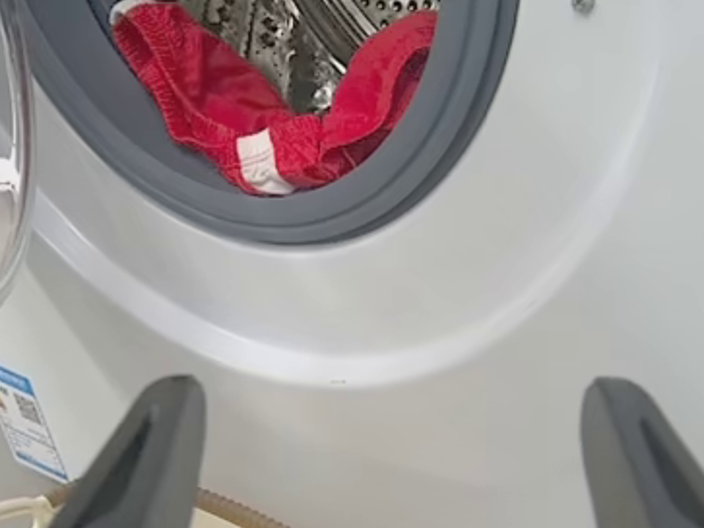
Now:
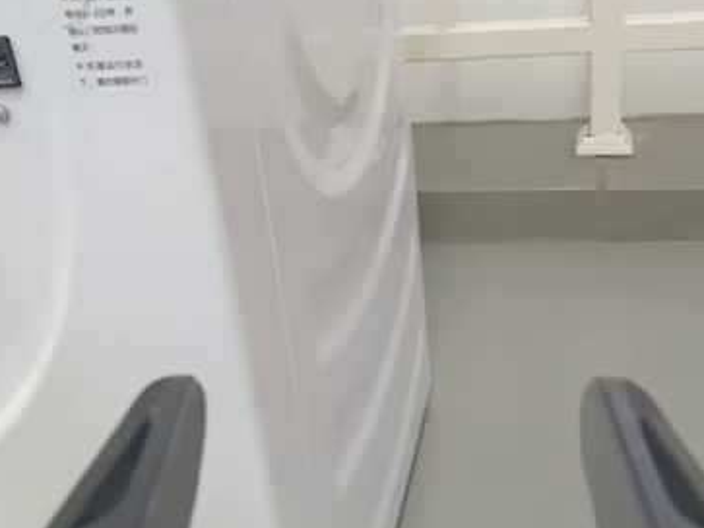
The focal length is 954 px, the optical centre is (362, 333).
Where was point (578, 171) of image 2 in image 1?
out of view
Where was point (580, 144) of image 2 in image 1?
out of view
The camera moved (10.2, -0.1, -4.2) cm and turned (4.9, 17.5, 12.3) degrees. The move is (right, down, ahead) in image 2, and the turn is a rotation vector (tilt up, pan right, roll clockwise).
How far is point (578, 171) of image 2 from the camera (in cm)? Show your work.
Match in image 1: out of view, so can't triangulate
Estimated depth ≈ 122.5 cm
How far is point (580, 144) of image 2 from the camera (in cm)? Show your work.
Match in image 1: out of view, so can't triangulate
Estimated depth ≈ 127.0 cm
